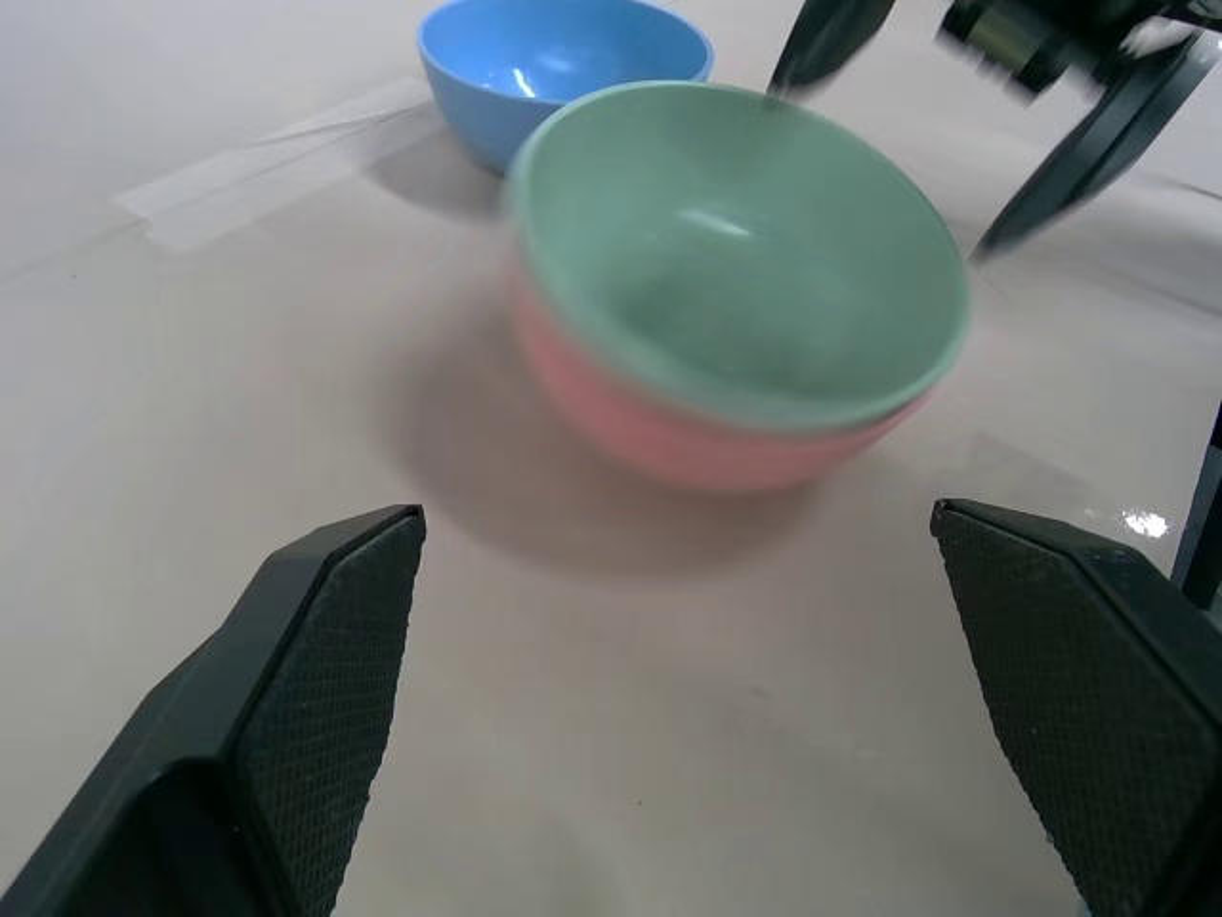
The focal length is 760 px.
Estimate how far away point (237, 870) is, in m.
0.060
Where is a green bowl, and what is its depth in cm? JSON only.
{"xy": [732, 253], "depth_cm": 27.9}
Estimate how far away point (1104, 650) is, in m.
0.069
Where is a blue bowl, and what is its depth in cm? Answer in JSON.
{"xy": [506, 62], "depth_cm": 38.8}
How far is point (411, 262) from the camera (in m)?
0.304
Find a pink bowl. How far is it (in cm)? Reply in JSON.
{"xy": [663, 440], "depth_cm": 20.1}
